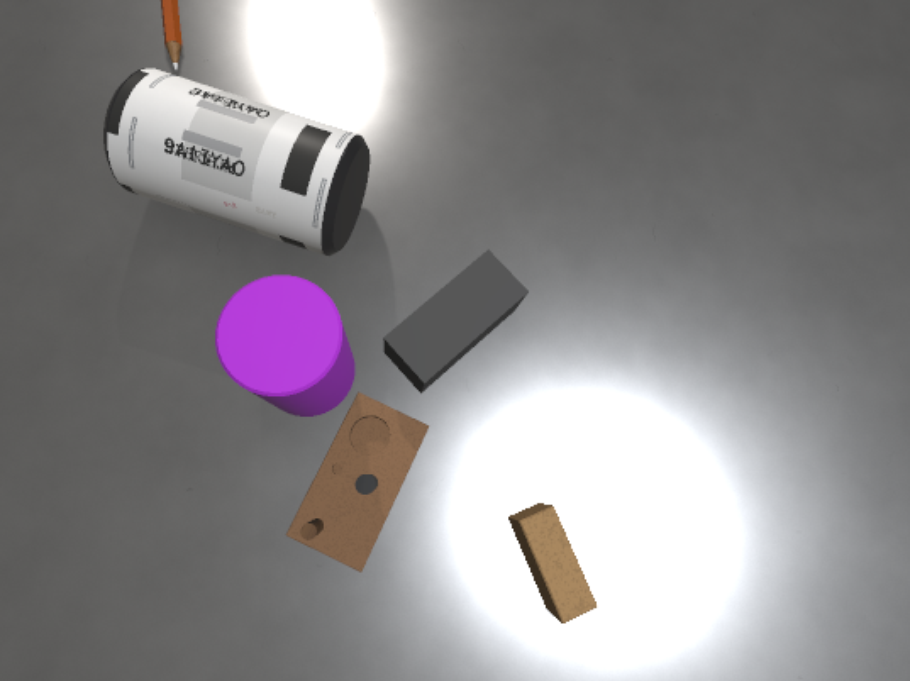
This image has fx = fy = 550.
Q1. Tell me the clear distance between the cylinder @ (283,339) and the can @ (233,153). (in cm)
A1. 3 centimetres.

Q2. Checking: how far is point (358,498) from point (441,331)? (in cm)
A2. 10 centimetres.

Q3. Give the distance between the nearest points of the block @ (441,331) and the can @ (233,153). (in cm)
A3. 6 centimetres.

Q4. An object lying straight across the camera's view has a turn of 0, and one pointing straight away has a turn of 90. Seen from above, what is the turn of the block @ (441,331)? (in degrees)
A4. 43°.

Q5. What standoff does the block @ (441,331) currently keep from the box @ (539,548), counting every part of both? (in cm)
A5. 8 centimetres.

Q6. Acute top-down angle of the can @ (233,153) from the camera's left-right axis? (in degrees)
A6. 17°.

